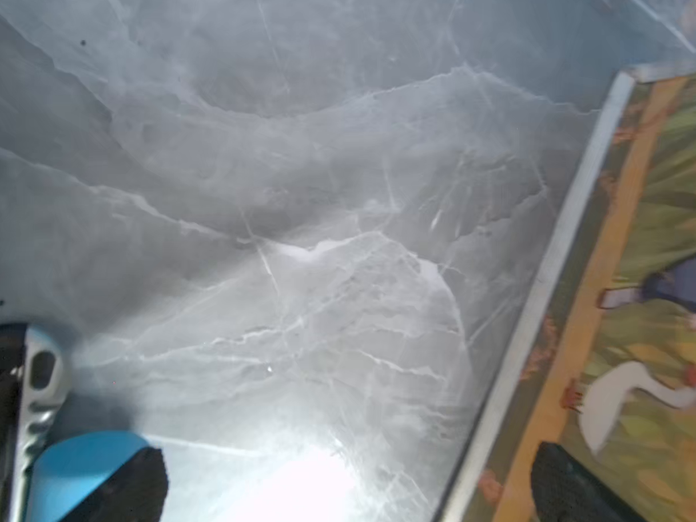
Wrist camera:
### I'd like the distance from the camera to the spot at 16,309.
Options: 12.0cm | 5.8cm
12.0cm

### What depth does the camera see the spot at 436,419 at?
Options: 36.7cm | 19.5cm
19.5cm

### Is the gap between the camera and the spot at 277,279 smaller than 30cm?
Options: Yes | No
Yes

